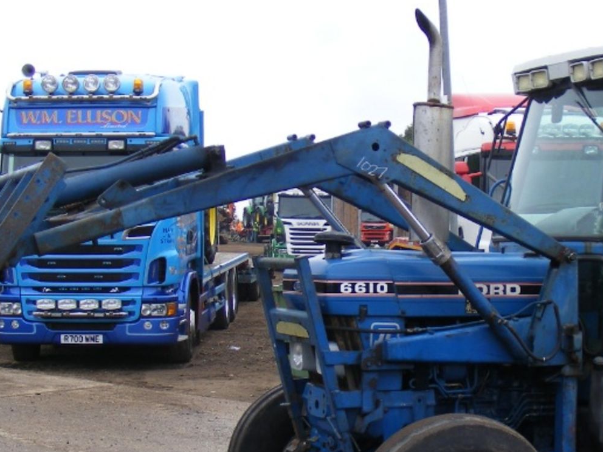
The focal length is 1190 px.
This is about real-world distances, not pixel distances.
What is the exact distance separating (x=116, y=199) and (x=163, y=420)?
5.64m

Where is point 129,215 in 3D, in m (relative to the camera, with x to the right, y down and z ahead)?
(-0.70, -0.04, 4.99)

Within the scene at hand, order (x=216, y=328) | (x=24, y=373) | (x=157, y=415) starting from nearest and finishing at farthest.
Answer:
(x=157, y=415)
(x=24, y=373)
(x=216, y=328)

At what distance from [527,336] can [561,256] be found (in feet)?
1.32

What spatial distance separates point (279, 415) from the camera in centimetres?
631

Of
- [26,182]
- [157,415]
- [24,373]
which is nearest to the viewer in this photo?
[26,182]

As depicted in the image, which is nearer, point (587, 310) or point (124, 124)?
point (587, 310)

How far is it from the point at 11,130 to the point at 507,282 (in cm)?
1037

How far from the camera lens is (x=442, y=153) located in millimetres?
6157

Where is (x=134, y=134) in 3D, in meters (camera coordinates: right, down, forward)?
(-1.97, -1.08, 14.46)

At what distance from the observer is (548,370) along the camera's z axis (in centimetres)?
562

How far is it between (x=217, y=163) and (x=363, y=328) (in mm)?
999

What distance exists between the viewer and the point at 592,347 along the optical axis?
5622 mm

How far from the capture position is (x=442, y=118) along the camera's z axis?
20.4 ft

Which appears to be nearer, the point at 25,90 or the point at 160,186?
the point at 160,186

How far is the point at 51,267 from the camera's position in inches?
559

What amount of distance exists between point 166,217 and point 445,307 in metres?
1.37

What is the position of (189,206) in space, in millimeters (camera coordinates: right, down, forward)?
(-466, -81, 5060)

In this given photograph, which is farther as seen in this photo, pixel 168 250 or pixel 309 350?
pixel 168 250

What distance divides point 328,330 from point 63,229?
1370mm

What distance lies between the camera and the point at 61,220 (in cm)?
516

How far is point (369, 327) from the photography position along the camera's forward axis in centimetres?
545

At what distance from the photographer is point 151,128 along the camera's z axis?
14528mm
